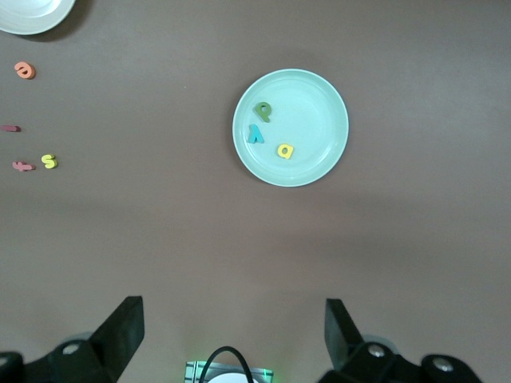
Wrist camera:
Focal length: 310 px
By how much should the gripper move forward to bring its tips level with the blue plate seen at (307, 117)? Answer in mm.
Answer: 398 mm
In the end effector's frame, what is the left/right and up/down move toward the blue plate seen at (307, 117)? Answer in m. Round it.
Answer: 0.10 m to the right, 0.15 m up
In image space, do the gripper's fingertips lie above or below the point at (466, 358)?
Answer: above
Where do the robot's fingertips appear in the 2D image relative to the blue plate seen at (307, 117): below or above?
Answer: below
